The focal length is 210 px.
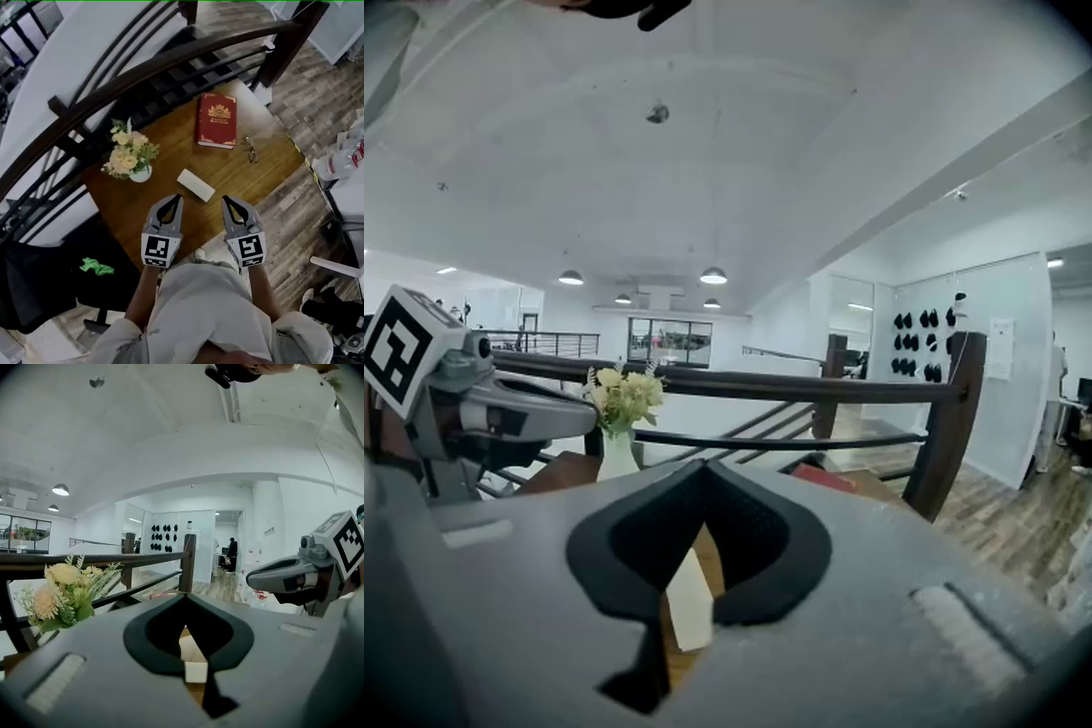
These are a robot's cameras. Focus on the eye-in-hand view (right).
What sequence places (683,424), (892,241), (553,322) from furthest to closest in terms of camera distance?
(553,322) > (892,241) > (683,424)

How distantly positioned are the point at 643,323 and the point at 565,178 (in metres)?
4.090

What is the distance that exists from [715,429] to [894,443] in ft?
5.494

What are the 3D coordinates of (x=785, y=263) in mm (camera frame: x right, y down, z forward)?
(919, -1551, 3127)

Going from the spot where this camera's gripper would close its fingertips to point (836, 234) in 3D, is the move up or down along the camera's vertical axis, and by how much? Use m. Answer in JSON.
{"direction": "up", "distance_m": 1.310}

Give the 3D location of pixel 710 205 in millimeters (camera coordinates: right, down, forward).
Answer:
(-230, -2471, 2863)

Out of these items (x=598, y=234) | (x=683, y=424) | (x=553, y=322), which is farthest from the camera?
(x=553, y=322)

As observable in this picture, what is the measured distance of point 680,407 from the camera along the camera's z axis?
2093mm

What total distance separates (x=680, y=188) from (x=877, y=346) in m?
4.028

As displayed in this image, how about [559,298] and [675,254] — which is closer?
[675,254]

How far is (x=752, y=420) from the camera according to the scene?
2195mm

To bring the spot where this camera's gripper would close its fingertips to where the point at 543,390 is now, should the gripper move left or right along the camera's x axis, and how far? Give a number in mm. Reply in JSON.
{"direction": "left", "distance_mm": 144}

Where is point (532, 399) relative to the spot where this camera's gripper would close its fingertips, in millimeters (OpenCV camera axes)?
(-122, -23, 11)

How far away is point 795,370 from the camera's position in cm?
232.6

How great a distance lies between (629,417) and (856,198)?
2.222m

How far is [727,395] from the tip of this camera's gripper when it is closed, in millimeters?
532

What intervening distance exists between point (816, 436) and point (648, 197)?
13.086 ft

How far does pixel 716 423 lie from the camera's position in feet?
7.097

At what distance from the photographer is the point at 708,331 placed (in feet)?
19.023

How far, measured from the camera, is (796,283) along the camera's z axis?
337.9 cm

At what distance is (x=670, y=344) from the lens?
5.771 metres

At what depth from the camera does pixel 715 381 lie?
0.620m

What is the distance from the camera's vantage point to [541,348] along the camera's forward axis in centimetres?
438.7

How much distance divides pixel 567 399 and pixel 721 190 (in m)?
3.484

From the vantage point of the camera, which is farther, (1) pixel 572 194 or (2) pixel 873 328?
(2) pixel 873 328

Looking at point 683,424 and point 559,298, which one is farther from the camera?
point 559,298

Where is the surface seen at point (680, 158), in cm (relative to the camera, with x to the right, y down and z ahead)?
(-52.8, -255.9, 198.3)
